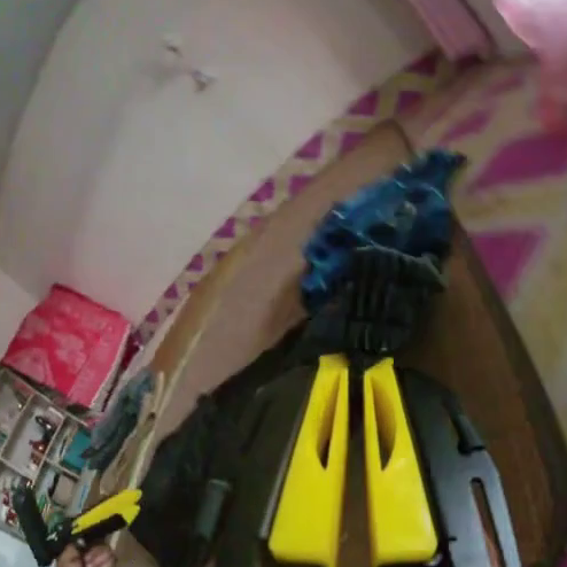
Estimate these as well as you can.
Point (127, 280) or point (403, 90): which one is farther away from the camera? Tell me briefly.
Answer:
Point (127, 280), it's more distant.
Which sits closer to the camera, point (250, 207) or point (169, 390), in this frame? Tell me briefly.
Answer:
Point (169, 390) is in front.
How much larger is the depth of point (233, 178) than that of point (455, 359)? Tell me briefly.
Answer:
The gap is 1.84 meters.
